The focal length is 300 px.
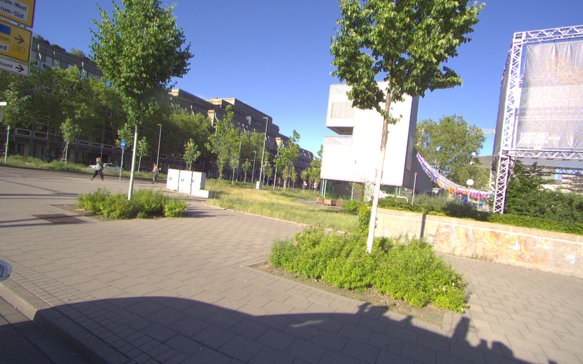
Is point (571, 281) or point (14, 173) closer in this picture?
point (571, 281)

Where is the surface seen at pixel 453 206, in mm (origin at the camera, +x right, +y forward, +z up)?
(7869, 14699, -764)

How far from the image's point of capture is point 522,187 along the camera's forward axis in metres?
13.7

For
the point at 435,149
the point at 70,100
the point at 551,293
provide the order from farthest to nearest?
the point at 435,149 → the point at 70,100 → the point at 551,293

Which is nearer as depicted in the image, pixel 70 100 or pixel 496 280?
pixel 496 280

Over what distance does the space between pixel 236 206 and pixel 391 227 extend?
22.2 ft

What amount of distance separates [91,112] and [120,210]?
52.8 meters

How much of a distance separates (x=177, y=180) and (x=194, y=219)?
12.2m

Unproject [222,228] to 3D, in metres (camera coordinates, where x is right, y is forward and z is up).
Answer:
(-1.80, 7.68, -0.96)

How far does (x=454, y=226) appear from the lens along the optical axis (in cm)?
797

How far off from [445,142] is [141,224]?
2744 inches

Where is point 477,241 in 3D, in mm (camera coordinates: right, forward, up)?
(4740, 7680, -1278)

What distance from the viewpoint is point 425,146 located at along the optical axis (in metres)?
74.5

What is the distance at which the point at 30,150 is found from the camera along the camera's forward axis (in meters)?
59.7

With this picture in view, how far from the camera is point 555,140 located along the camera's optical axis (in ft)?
39.8

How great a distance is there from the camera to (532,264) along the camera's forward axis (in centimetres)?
711

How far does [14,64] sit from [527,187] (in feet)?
65.3

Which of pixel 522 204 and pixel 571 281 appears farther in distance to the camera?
pixel 522 204

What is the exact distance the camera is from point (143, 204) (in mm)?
8390

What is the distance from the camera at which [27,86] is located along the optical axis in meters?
44.3

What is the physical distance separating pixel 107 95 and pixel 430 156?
6751cm

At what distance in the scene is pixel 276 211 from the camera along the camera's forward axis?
1173 centimetres

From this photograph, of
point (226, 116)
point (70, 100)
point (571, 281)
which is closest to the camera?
point (571, 281)
